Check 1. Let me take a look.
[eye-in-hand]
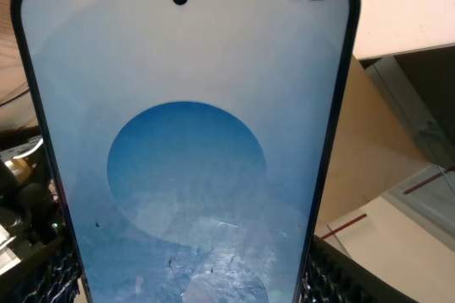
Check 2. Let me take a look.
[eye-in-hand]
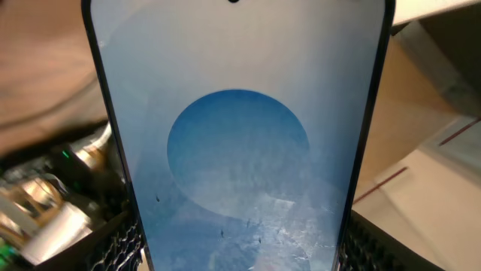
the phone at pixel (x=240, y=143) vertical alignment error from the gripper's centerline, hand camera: 3.6 cm up.
